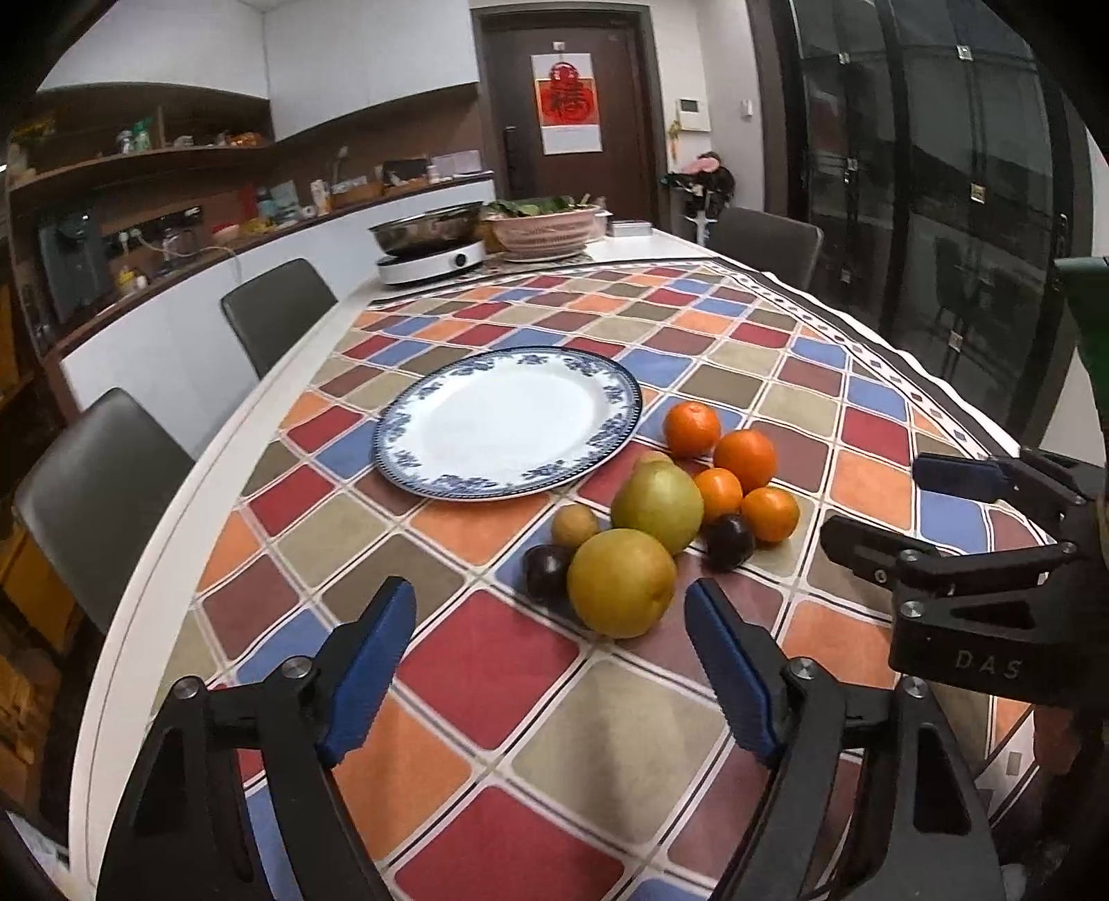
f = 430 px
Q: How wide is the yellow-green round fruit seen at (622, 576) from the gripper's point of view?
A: around 1.9 in
